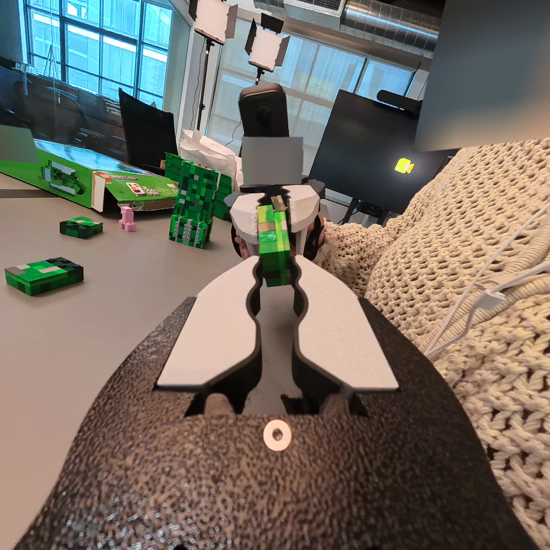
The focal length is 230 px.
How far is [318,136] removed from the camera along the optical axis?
12.681 ft

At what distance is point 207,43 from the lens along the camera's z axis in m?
1.615

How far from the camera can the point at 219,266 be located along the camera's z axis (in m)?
0.412

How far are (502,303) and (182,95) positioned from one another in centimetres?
487.5

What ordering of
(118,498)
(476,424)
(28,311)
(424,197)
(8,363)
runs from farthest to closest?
(424,197) → (28,311) → (8,363) → (476,424) → (118,498)

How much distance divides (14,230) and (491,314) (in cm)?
50.3

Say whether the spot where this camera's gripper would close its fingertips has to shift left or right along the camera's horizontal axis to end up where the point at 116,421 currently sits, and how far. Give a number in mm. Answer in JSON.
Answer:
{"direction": "left", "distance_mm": 38}

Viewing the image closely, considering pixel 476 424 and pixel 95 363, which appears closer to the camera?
pixel 476 424

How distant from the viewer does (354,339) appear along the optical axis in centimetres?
7.7

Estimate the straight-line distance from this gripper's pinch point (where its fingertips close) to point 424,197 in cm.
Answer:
24.2

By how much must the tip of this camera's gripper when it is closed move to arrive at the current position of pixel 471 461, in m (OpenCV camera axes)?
(0.041, 0.049, -0.095)

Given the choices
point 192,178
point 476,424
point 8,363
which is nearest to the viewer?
point 476,424

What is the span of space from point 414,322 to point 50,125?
161.88 inches

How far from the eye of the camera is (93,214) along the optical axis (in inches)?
17.43

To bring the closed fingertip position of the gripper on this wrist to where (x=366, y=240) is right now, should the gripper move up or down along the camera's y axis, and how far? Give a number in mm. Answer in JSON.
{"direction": "up", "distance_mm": 38}

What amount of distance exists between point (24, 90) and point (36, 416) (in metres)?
4.234

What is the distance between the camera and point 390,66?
11.080 feet

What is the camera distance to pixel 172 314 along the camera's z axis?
86mm

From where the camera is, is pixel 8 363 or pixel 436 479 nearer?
pixel 436 479

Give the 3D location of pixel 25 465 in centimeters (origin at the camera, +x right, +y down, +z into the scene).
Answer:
(-13.0, 9.9, 12.0)

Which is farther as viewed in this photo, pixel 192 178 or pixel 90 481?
pixel 192 178

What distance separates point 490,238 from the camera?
0.142 m

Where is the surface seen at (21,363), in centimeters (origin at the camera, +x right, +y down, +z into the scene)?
(-18.1, 6.3, 16.5)

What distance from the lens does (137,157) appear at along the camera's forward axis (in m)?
1.284

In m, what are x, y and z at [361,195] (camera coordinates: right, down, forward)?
(1.013, -0.929, 2.707)

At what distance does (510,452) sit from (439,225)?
0.510ft

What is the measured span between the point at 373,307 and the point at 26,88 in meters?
4.391
